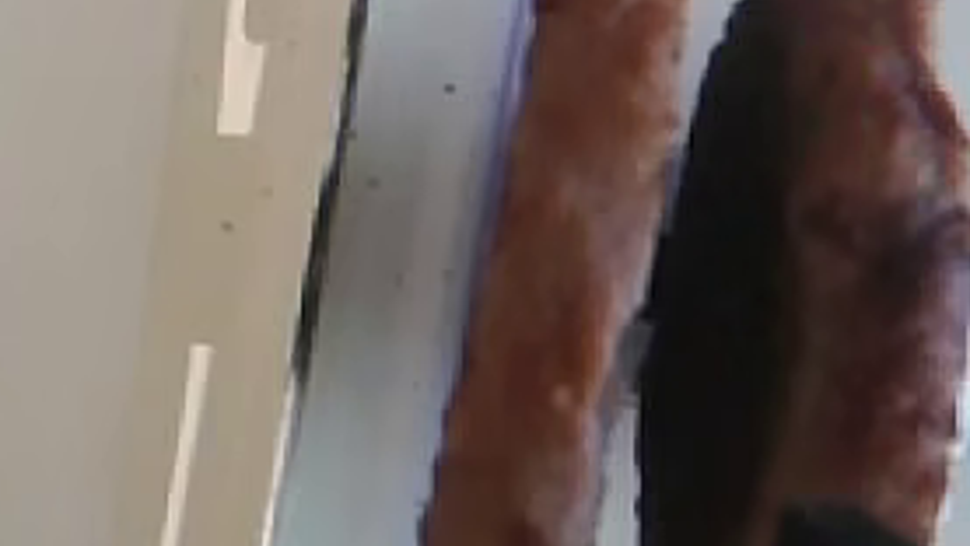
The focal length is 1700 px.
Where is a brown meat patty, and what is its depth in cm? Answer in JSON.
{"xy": [506, 537], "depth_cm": 15.8}
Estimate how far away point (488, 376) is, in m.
0.155
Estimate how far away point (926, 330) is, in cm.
14.7
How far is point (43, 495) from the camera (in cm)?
25.6
